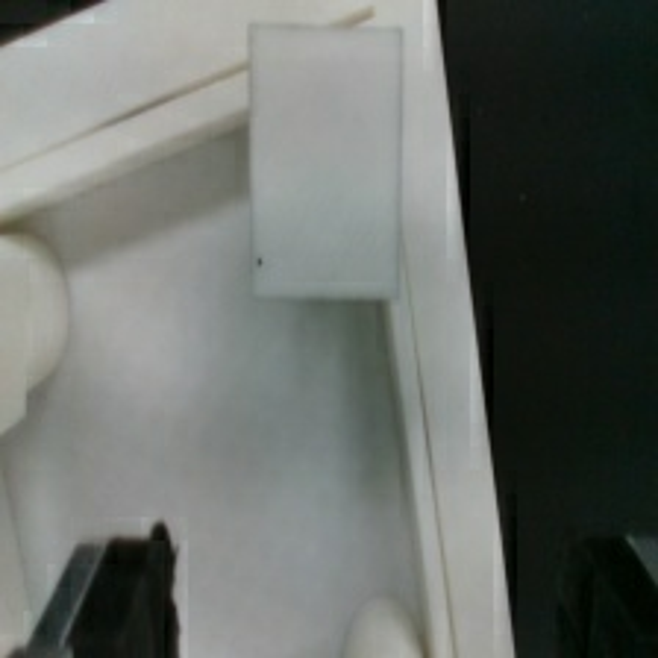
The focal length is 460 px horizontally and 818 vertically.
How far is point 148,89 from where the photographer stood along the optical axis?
0.148 metres

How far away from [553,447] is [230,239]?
140mm

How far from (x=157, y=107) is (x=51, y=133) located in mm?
34

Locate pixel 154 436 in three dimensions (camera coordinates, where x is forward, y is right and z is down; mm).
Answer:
(182, -70, 25)

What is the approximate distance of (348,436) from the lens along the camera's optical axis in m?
0.185

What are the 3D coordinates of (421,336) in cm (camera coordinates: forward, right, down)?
(15.8, 3.0, 0.2)

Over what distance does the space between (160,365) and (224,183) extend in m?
0.047

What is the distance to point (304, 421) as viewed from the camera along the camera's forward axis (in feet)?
0.603

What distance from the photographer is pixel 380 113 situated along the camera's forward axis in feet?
0.308

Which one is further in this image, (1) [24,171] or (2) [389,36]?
(1) [24,171]

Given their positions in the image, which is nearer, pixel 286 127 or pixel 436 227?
pixel 286 127

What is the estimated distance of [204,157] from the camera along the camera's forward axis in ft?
0.574

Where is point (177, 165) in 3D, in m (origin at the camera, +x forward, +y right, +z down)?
(0.175, -0.059, -0.033)

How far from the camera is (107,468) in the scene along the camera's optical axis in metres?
0.181

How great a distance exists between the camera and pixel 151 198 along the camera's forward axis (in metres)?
0.175

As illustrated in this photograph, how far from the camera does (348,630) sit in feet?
0.623

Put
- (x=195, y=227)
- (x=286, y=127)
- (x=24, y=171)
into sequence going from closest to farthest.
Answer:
(x=286, y=127) → (x=24, y=171) → (x=195, y=227)

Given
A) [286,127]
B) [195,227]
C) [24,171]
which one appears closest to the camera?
[286,127]

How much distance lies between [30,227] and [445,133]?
0.150 meters

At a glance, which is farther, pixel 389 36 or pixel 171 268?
pixel 171 268

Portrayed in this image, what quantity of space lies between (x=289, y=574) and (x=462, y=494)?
72mm

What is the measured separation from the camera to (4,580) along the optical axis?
17.7 cm
